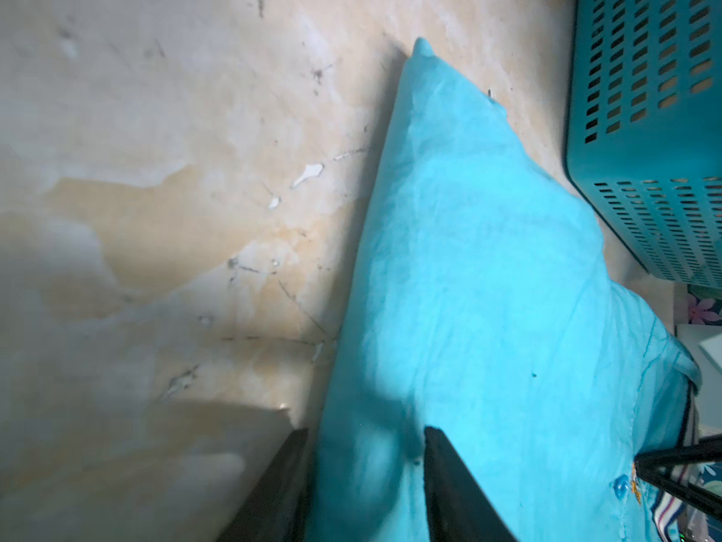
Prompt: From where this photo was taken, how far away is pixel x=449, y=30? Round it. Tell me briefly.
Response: The camera sees pixel x=449, y=30 at a depth of 14 centimeters.

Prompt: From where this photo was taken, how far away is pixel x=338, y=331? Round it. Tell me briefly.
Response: The camera sees pixel x=338, y=331 at a depth of 10 centimeters.

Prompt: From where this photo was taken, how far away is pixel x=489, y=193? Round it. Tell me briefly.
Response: The camera sees pixel x=489, y=193 at a depth of 12 centimeters.

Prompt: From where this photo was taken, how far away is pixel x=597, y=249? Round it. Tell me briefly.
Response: The camera sees pixel x=597, y=249 at a depth of 17 centimeters.

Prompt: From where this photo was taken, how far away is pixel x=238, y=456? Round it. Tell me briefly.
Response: The camera sees pixel x=238, y=456 at a depth of 9 centimeters.

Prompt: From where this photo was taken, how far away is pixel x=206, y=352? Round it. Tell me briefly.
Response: The camera sees pixel x=206, y=352 at a depth of 8 centimeters.

